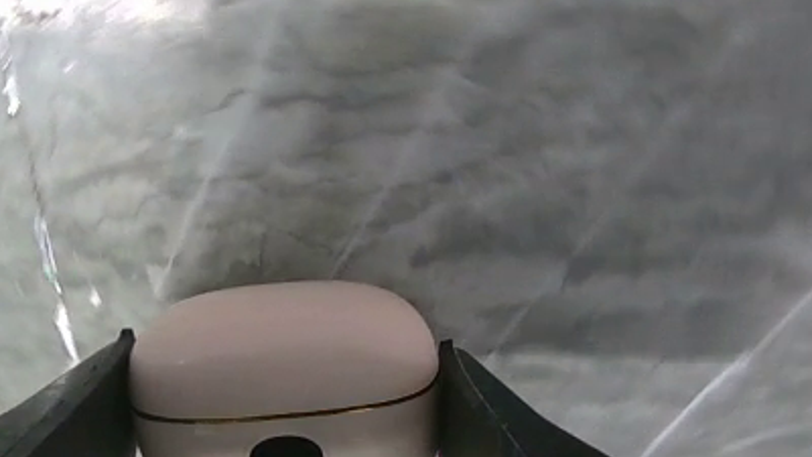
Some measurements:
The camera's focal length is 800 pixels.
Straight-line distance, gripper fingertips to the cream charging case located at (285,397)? The fingertips are 2.0 centimeters from the cream charging case located at (285,397).
